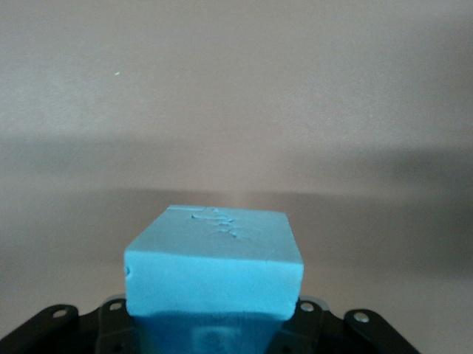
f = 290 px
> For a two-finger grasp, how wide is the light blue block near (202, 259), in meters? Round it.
0.06
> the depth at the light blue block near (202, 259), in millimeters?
98
